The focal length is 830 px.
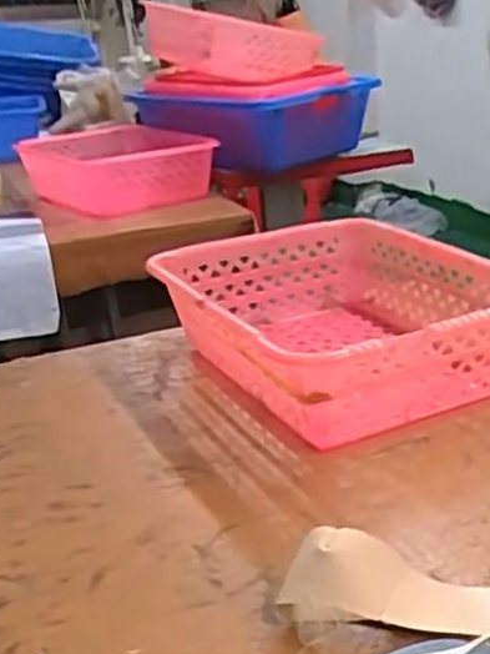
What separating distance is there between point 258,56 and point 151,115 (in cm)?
33.4

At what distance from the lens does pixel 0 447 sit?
2.817 feet

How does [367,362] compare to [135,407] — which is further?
[135,407]

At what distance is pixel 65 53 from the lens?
2440mm

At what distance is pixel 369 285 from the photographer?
1126mm

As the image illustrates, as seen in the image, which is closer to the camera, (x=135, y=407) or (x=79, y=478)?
(x=79, y=478)

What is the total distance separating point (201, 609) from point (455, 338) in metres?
0.349

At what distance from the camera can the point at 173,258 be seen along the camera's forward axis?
1039 millimetres

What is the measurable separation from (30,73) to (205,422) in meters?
1.747

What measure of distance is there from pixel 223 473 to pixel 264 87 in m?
1.154

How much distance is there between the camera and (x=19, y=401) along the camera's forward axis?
96.9 centimetres

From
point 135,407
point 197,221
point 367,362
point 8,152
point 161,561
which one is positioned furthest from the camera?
point 8,152

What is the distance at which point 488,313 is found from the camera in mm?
773

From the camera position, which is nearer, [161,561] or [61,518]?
[161,561]

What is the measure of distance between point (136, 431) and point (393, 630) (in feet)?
1.328

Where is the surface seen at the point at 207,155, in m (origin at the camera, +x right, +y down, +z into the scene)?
(-0.071, -0.354, 1.815)

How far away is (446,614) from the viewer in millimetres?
547

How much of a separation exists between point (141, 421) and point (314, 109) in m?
1.047

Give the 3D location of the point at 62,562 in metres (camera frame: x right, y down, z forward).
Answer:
(-0.144, 0.189, 0.674)

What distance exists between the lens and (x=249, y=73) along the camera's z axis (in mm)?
1825

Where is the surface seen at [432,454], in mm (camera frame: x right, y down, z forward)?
(180, 123, 775)

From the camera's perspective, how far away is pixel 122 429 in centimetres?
87.6

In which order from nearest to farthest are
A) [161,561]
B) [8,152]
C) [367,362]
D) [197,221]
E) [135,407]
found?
[161,561] < [367,362] < [135,407] < [197,221] < [8,152]
